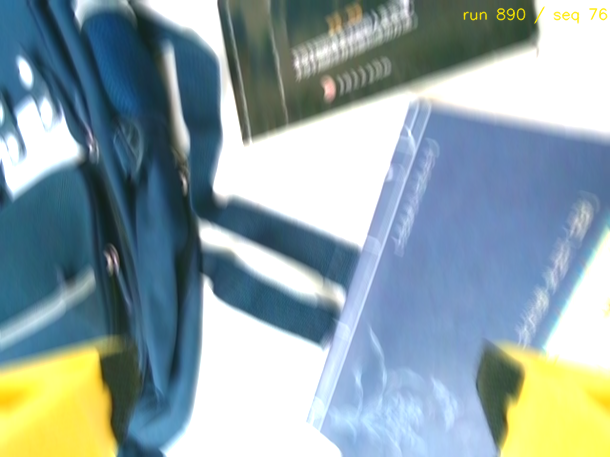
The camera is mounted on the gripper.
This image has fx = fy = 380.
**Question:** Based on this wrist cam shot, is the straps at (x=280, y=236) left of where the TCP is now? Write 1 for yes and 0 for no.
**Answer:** 1

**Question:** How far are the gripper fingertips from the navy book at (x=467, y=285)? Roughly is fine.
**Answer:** 9 centimeters.

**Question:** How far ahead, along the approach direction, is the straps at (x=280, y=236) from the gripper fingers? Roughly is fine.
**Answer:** 12 centimeters.

